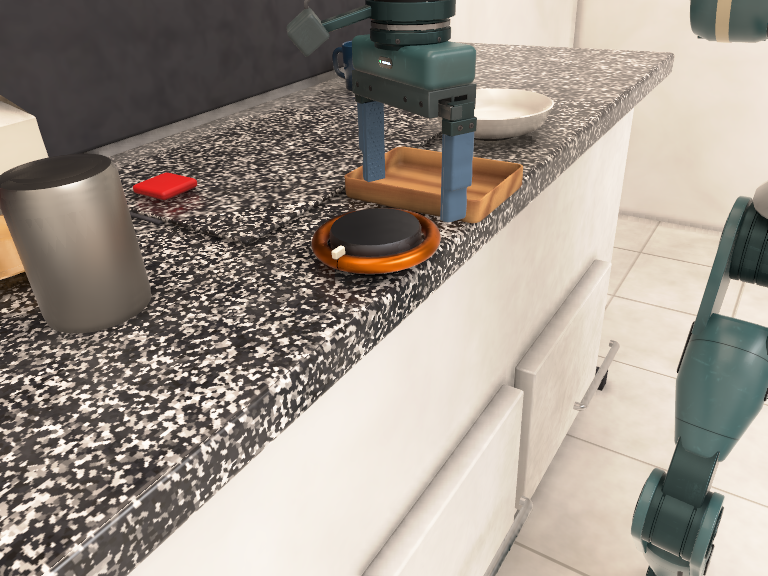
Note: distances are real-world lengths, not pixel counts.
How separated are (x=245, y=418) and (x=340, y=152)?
536 millimetres

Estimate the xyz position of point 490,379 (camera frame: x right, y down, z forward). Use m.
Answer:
(0.174, 0.150, 1.017)

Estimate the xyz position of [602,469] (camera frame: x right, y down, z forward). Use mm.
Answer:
(542, 450, 1544)

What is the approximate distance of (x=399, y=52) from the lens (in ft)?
1.546

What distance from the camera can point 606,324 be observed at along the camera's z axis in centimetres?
208.4

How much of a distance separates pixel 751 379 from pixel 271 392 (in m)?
0.664

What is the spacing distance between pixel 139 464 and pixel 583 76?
1154 mm

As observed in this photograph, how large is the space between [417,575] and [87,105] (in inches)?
31.48

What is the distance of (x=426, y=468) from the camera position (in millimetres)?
874

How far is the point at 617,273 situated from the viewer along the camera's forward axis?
2372 millimetres

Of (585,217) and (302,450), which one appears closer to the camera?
(302,450)

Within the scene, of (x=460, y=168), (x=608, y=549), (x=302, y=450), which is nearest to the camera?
(x=460, y=168)

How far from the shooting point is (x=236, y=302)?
0.558m

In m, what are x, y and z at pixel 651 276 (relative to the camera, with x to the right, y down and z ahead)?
(1.005, -0.043, 2.339)

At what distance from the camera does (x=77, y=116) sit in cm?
88.2

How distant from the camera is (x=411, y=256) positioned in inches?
22.30

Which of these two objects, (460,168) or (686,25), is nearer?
(460,168)

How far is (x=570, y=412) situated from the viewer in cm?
143.5

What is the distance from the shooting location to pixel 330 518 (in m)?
0.674

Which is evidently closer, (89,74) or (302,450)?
(302,450)

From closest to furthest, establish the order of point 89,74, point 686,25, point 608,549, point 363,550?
point 363,550, point 89,74, point 608,549, point 686,25

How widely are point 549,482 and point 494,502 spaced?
0.509 m

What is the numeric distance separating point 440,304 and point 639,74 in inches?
30.51
